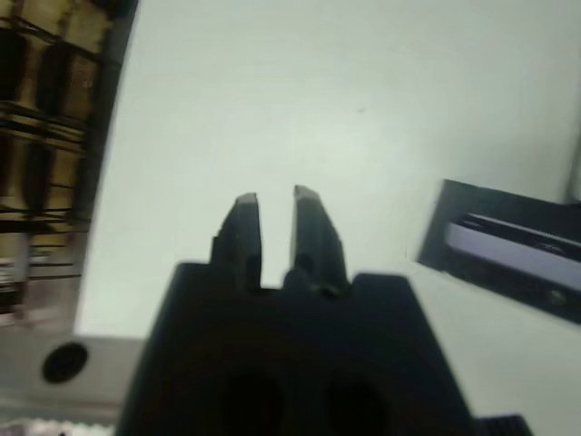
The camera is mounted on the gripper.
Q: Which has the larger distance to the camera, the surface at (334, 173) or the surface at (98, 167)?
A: surface at (98, 167)
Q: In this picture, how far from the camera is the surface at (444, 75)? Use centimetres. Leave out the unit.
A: 18
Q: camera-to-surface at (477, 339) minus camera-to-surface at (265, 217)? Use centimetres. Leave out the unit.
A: -10
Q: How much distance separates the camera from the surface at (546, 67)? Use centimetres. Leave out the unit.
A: 15
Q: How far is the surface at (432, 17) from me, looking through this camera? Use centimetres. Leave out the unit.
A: 19
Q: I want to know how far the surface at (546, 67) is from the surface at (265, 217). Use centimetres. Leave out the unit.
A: 22
